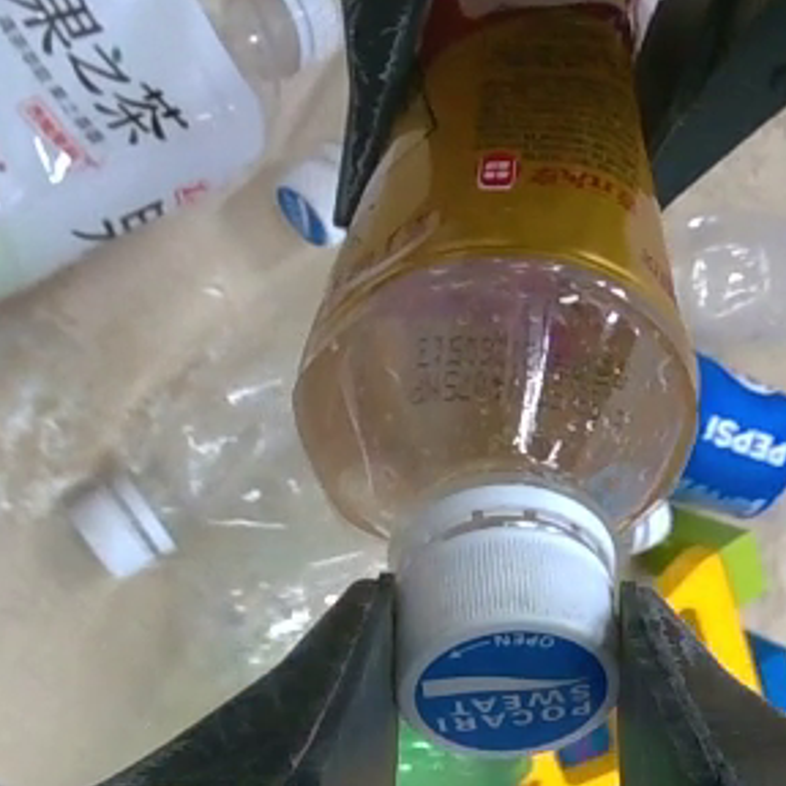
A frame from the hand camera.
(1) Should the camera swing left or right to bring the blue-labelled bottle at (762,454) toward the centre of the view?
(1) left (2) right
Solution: (2) right
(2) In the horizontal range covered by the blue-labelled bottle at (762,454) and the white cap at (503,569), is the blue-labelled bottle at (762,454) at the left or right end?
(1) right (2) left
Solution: (1) right
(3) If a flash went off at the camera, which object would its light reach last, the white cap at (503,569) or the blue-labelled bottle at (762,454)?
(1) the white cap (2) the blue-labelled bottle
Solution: (2) the blue-labelled bottle
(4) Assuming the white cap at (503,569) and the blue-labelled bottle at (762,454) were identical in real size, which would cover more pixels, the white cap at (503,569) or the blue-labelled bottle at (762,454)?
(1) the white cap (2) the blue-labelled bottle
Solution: (1) the white cap
